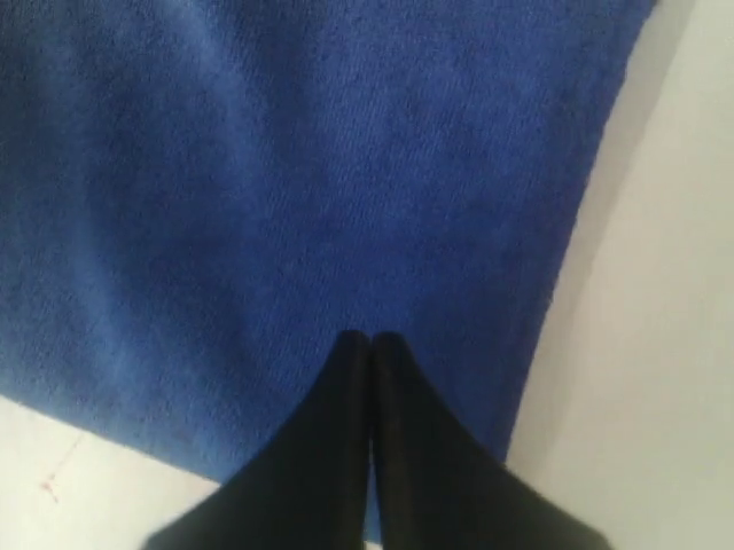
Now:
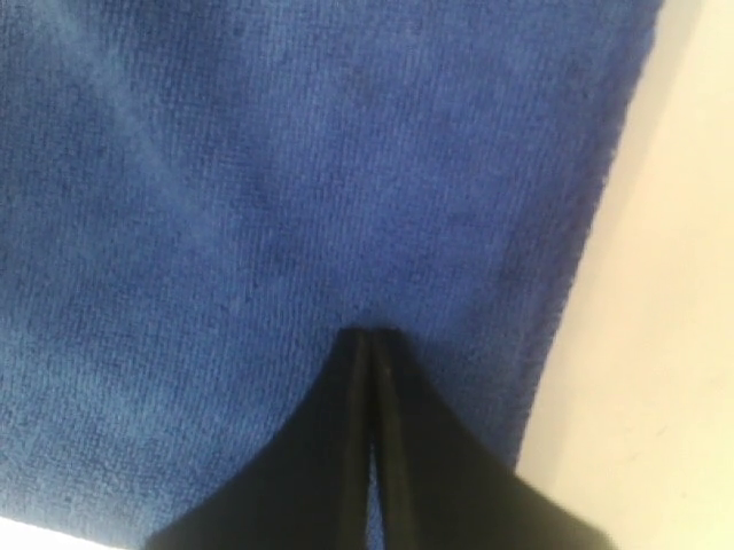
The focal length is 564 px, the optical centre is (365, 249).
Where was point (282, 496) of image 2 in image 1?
on the gripper
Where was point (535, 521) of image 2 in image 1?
on the gripper
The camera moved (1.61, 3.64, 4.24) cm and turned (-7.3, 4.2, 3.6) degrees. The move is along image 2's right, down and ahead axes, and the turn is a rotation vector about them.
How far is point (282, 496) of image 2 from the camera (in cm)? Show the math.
Same point in image 1: it moves with the camera, so can't triangulate
Depth ≈ 6.9 cm
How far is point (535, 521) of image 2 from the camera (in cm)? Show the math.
Same point in image 1: it moves with the camera, so can't triangulate
Depth ≈ 6.5 cm
